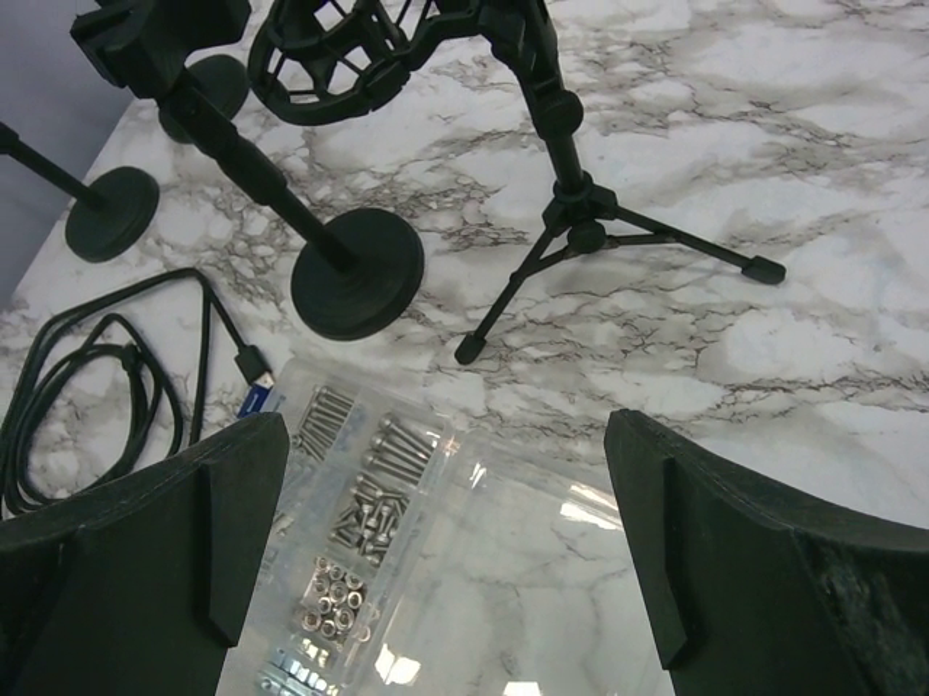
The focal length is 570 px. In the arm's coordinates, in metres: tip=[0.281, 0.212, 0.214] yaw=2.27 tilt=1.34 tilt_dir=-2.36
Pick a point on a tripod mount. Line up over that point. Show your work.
Tripod mount: pixel (388, 47)
Spot straight below the gripper: (580, 533)
Error right in the image ≈ -0.029 m
Error up in the image ≈ 0.169 m
Image right, in the arm's axes = (cos(yaw), sin(yaw)) = (cos(2.27), sin(2.27)) = (-0.644, 0.765)
Image up, in the arm's axes = (-sin(yaw), cos(yaw)) = (-0.765, -0.644)
Move = error right × image right + error up × image up = -0.029 × (-0.644, 0.765) + 0.169 × (-0.765, -0.644) = (-0.111, -0.131) m
New position = tip + move = (0.281, 0.212) + (-0.111, -0.131) = (0.170, 0.081) m
Distance to move = √((-0.111)² + (-0.131)²) = 0.172 m
Lined up already (within 0.02 m)? 0.172 ≥ 0.02, so no
